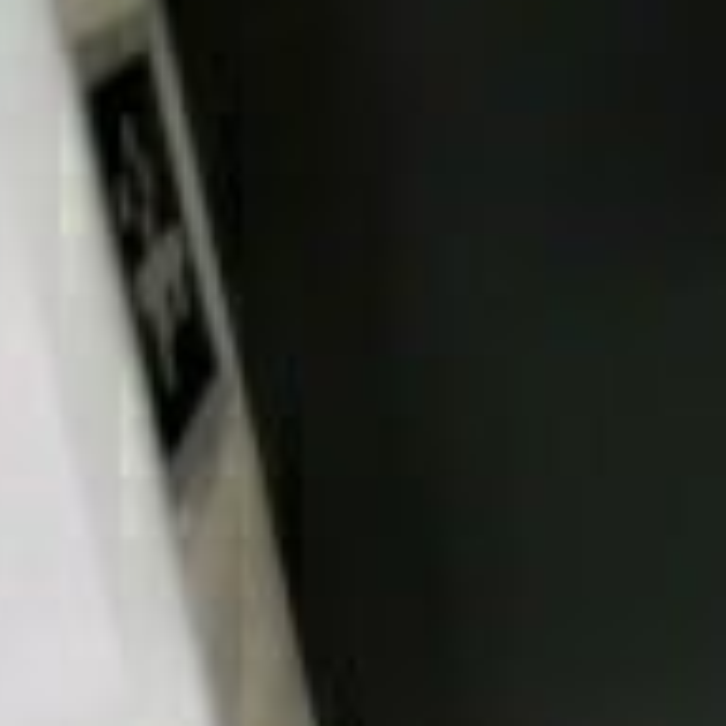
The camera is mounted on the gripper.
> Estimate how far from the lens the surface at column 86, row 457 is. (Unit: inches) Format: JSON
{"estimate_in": 4.2}
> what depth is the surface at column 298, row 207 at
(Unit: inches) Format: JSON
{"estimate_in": 5.3}
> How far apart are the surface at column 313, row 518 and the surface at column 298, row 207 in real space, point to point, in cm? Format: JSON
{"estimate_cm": 2.0}
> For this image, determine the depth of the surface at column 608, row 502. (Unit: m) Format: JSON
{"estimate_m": 0.135}
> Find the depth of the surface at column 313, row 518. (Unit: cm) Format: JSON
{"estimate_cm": 13.9}
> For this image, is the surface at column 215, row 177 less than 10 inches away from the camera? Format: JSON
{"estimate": true}
